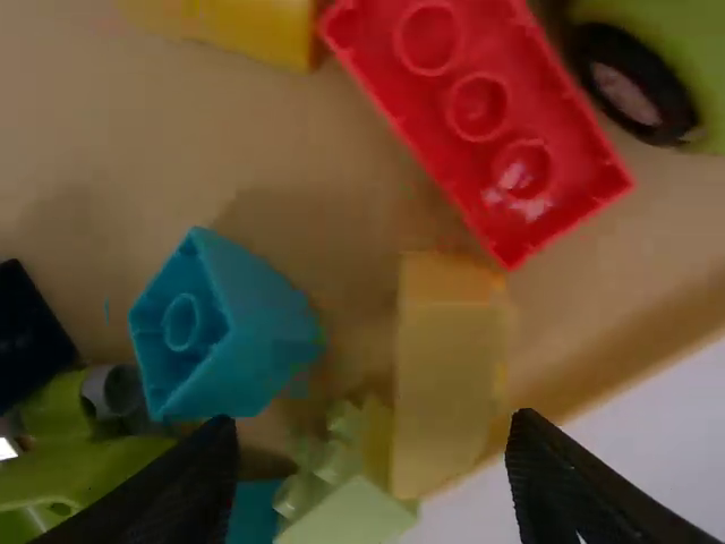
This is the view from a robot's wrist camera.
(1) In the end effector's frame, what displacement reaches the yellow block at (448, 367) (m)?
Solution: 0.015 right, 0.017 up, 0.002 forward
